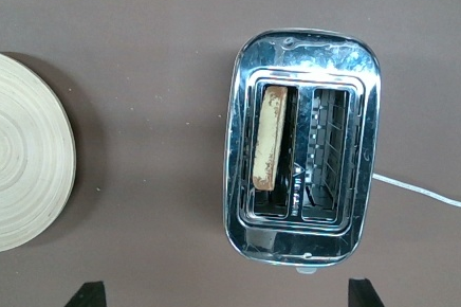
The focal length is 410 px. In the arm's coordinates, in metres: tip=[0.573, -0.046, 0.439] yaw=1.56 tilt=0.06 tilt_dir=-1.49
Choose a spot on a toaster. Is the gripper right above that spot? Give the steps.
Toaster: at (301, 157)
Where the gripper would land: (256, 164)
Error right in the picture ≈ 0.047 m
Error up in the picture ≈ 0.008 m
Picture right, in the arm's axes = (cos(yaw), sin(yaw)) = (cos(1.56), sin(1.56)) = (0.011, 1.000)
Picture up, in the arm's axes = (-sin(yaw), cos(yaw)) = (-1.000, 0.011)
Move = error right × picture right + error up × picture up = 0.047 × (0.011, 1.000) + 0.008 × (-1.000, 0.011) = (-0.007, 0.047) m
Goal = tip + move = (0.573, -0.046) + (-0.007, 0.047) = (0.566, 0.001) m
Distance to move = √((-0.007)² + 0.047²) = 0.048 m
Lined up (within 0.02 m)? 0.048 ≥ 0.02, so no
